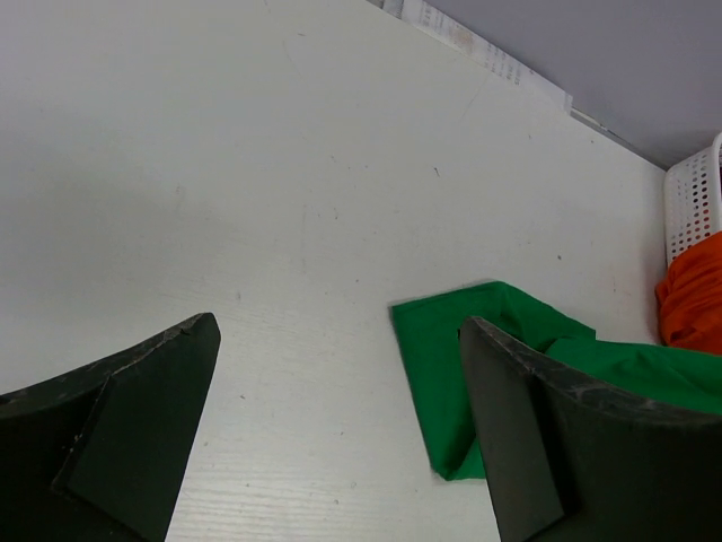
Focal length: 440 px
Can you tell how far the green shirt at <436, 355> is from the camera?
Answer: ~44.0 cm
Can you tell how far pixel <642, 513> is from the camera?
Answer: ~6.0 cm
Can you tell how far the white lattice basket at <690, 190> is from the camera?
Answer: ~65.0 cm
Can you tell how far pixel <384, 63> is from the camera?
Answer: ~48.3 cm
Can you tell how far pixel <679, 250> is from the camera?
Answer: ~63.7 cm
